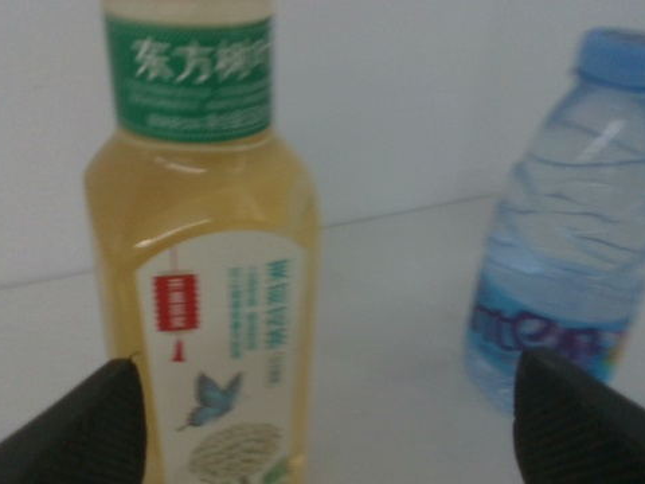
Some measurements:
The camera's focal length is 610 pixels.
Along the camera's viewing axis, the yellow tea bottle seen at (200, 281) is 158 millimetres out.
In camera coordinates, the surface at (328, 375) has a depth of 297 millimetres.
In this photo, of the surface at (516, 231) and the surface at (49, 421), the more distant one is the surface at (516, 231).
